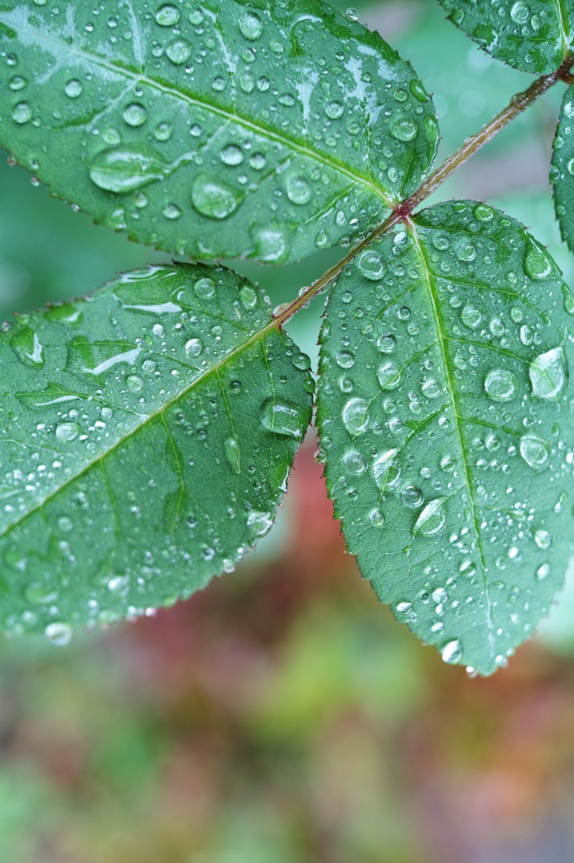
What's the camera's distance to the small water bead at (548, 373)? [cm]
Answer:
About 8.7 centimetres.
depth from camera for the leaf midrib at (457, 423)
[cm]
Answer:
It's 8.7 centimetres away.
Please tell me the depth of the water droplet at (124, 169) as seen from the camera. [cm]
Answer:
Approximately 8.3 centimetres.
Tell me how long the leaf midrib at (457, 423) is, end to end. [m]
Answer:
I make the leaf midrib at (457, 423) about 0.043 metres.
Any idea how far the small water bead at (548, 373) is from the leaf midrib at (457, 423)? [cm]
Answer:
They're about 1.0 centimetres apart.
